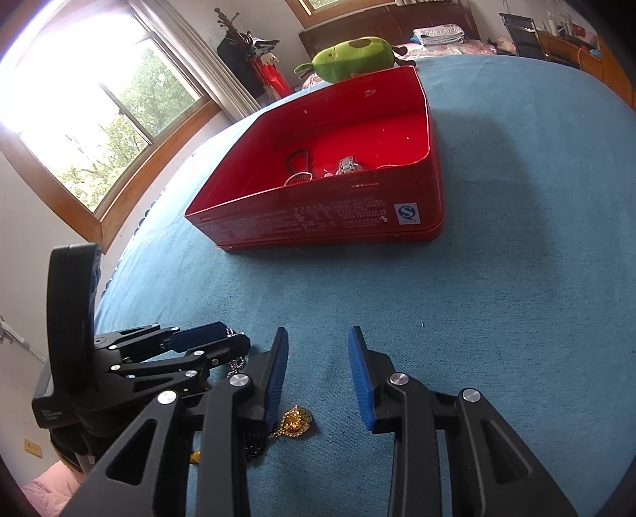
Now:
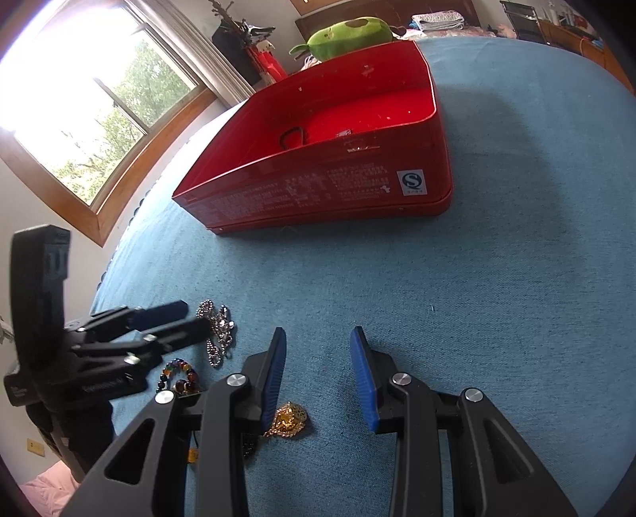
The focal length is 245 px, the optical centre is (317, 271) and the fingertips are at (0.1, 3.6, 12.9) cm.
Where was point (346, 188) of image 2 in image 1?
[348, 217]
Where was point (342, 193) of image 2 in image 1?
[345, 221]
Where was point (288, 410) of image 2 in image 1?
[295, 413]
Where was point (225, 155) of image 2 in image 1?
[234, 176]
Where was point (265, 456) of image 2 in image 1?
[273, 455]
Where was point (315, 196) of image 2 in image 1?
[321, 223]
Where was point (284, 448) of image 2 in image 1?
[291, 447]
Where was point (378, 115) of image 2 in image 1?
[379, 141]
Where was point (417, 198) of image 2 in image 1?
[412, 226]
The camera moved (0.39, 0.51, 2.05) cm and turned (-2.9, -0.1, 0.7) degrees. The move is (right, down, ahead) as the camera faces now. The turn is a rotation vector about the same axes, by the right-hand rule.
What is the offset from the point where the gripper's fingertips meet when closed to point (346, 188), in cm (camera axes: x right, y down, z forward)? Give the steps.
Match in image 1: (348, 217)
Lens distortion: too large to triangulate
Estimated depth ~ 14.5 cm
Right of the camera ~ 1.8 cm
Down from the camera ~ -5.2 cm
Offset = (right, down, depth) - fingertips = (1.8, -5.2, 14.5) - (0.1, 3.6, 12.9) = (1.7, -8.8, 1.6) cm
Is that point where the fingertips would close? no
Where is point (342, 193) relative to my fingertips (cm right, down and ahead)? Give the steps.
Match in image 1: (345, 221)
Lens distortion: too large to triangulate
Estimated depth ~ 15.0 cm
Right of the camera ~ 1.6 cm
Down from the camera ~ -5.0 cm
Offset = (right, down, depth) - fingertips = (1.6, -5.0, 15.0) - (0.1, 3.6, 12.9) = (1.5, -8.6, 2.1) cm
Is that point where the fingertips would close? no
